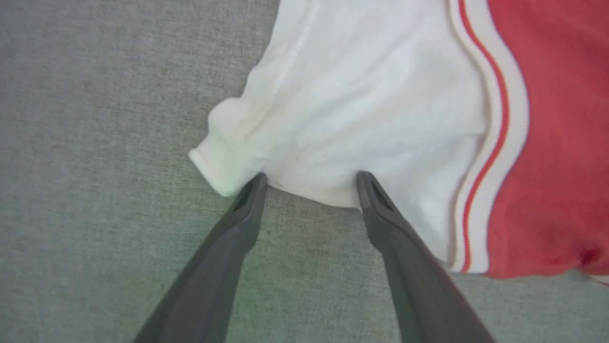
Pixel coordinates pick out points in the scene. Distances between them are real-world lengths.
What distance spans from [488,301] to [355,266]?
2.74 inches

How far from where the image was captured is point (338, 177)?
0.101m

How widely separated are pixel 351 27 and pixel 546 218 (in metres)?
0.123

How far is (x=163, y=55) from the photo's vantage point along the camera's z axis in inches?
3.86

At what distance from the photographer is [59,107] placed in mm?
97

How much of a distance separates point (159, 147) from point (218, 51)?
0.158 feet

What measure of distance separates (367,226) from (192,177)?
74mm

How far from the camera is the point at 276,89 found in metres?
0.096

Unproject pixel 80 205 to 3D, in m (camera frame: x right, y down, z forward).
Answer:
(-0.097, 0.019, 0.097)

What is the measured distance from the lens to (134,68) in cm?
9.8

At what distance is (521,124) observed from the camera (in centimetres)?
9.9

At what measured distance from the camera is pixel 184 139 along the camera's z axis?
0.321 ft

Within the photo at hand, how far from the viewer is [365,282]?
10.3 centimetres

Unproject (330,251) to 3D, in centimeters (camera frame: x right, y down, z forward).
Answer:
(1.2, 3.9, 10.2)

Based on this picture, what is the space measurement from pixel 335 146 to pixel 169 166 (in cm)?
7.1

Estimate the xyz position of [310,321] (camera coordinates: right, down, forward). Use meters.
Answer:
(0.003, 0.072, 0.103)

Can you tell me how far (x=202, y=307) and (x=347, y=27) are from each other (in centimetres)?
11.2

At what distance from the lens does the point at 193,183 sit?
0.098 meters
